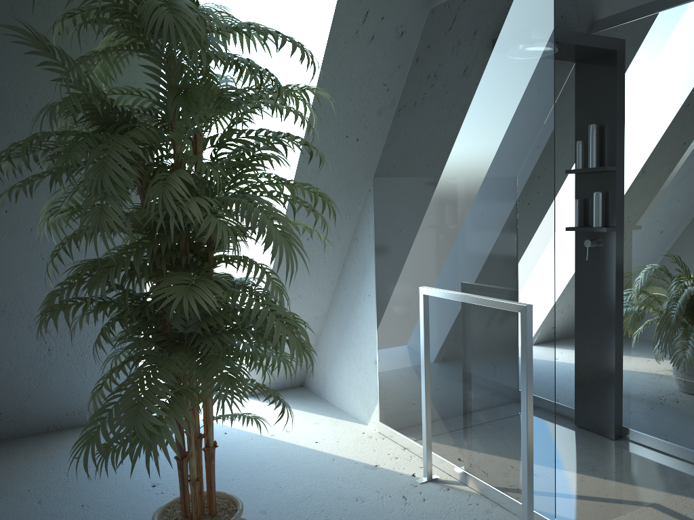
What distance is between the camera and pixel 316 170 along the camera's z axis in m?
2.94

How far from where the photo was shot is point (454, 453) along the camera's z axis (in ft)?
8.73

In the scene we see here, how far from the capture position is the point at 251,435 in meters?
3.25

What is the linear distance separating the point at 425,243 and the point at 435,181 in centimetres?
29

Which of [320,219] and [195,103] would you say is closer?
[195,103]

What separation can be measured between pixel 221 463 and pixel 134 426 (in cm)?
158

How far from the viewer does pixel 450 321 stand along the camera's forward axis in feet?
8.60

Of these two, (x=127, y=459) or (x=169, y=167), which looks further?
(x=127, y=459)

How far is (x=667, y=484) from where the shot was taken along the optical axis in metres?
2.55

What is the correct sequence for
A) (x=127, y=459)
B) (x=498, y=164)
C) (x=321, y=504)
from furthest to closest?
1. (x=127, y=459)
2. (x=321, y=504)
3. (x=498, y=164)

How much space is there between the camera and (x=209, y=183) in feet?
5.92

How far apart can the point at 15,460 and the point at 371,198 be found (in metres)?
2.23

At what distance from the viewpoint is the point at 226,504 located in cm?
198

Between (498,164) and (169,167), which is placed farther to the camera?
(498,164)

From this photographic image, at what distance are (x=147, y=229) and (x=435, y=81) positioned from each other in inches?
57.4

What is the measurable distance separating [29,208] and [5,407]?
1.29m

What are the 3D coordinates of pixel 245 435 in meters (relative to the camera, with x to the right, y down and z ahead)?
(-0.55, 0.95, 3.26)

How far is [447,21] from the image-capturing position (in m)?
2.50

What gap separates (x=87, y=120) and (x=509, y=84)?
1450 millimetres

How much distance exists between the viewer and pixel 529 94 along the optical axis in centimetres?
213

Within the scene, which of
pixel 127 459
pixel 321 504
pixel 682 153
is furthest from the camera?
pixel 127 459

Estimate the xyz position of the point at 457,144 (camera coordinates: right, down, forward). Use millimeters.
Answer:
(460, -480, 2495)

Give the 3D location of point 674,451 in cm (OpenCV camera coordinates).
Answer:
(153, 90, 281)
